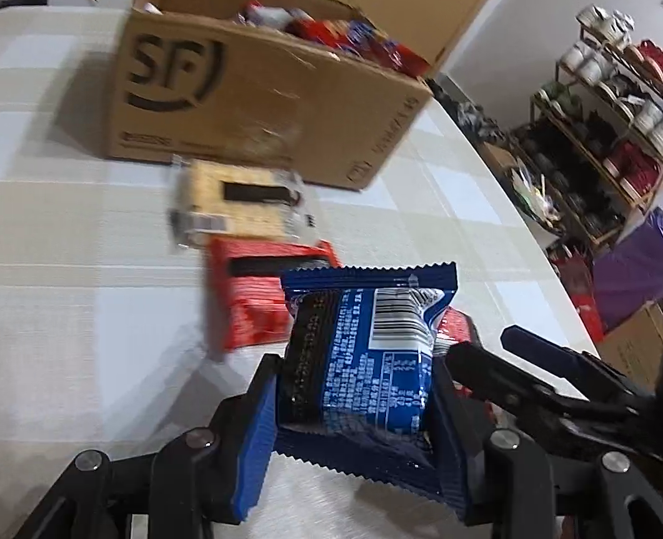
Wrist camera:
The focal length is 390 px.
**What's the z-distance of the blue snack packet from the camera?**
11.3 cm

